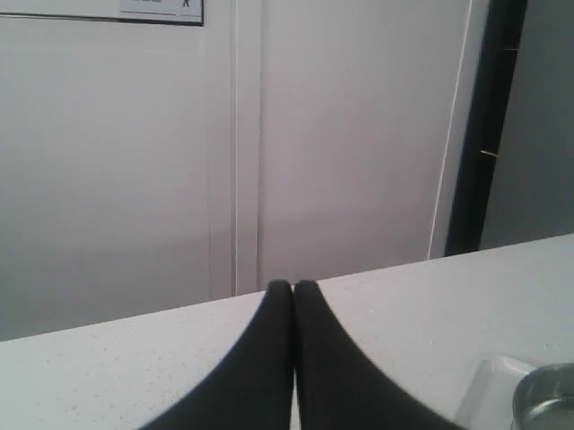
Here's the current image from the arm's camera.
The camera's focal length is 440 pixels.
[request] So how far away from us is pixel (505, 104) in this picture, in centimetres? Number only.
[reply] 115.8
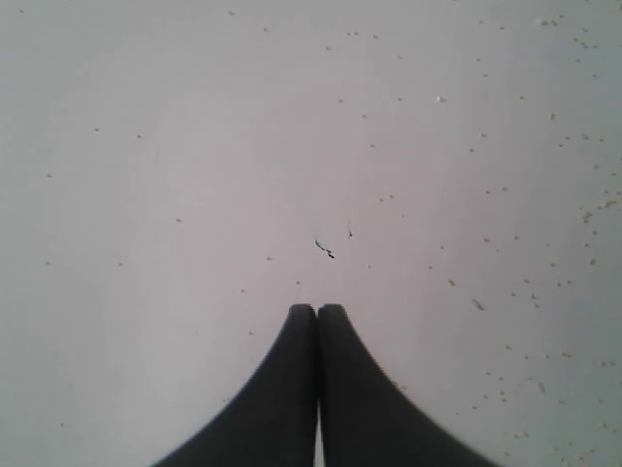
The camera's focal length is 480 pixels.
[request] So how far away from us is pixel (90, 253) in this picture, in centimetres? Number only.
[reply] 28.0
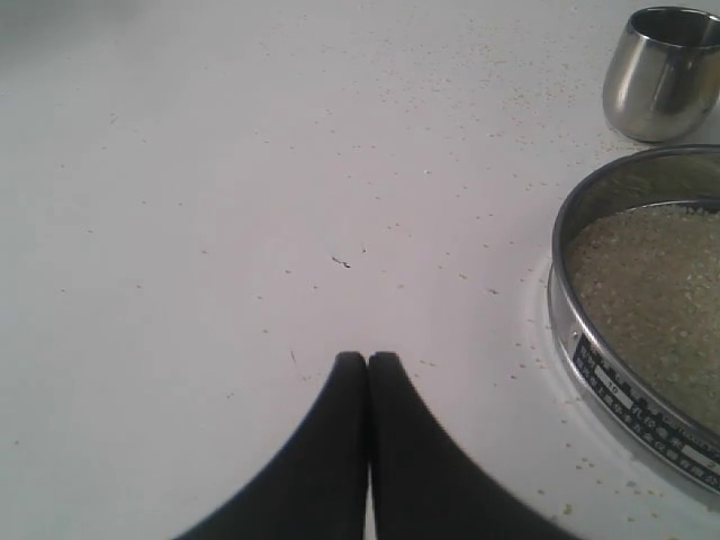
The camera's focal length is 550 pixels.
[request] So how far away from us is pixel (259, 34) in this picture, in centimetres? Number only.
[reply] 57.4
